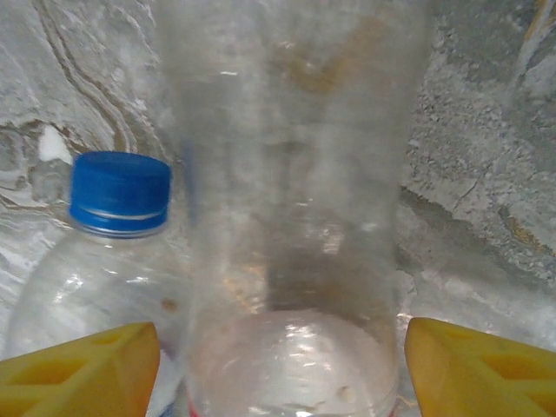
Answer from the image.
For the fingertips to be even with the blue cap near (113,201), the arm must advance 29 millimetres.
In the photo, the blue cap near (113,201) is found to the left of the gripper.
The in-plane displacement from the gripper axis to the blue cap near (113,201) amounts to 53 millimetres to the left and 28 millimetres up.
